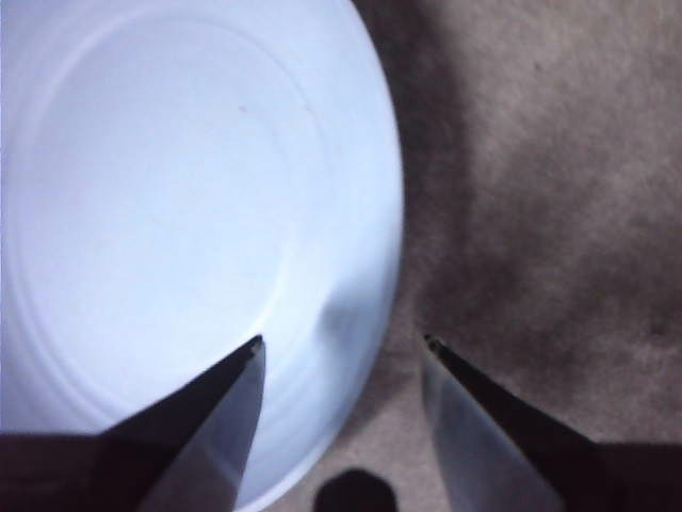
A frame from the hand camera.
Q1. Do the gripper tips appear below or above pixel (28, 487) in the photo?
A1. above

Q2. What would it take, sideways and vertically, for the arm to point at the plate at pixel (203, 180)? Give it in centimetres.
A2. left 4.9 cm, then up 3.7 cm

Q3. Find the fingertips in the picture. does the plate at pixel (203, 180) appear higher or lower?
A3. higher

